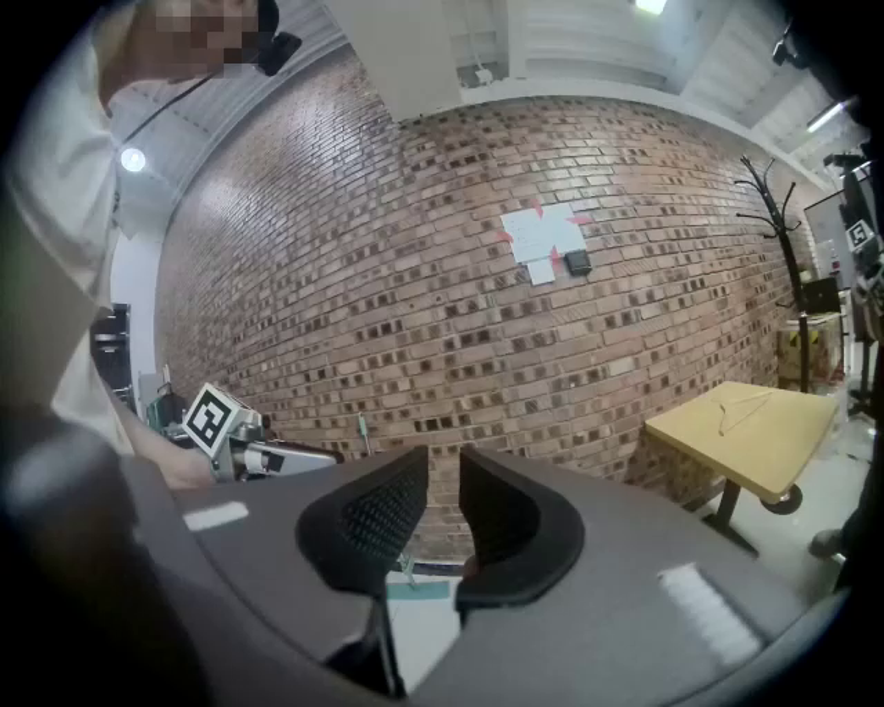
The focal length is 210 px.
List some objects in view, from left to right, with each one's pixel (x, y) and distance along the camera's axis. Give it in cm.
1. white paper sheet: [542, 271]; 71.1 cm
2. small black box: [578, 263]; 67.2 cm

